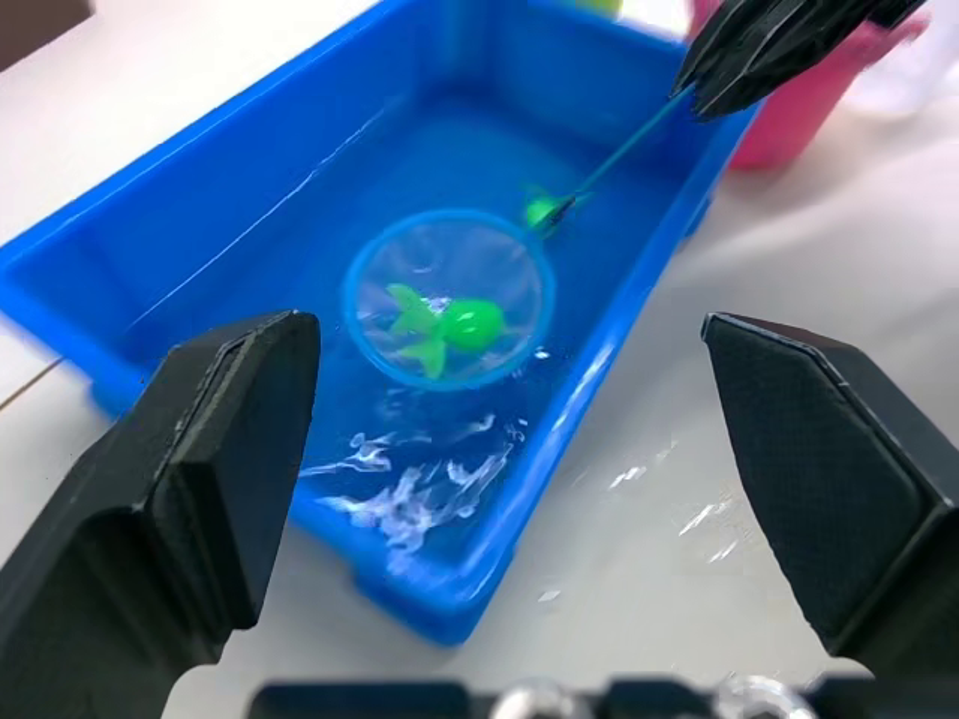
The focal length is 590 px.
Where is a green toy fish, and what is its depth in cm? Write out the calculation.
Position in the image: (468, 325)
Opposite edges: (432, 378), (445, 308)
Size in pixels = sqrt((445 - 432)^2 + (378 - 308)^2) = 71 px
Actual size ≈ 2.9 cm
Depth = focal length * actual size / size in pixels = 590 * 2.9 / 71 = 24.1 cm
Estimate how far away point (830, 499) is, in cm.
6.8
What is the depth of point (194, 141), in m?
0.234
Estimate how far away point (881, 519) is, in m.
0.060
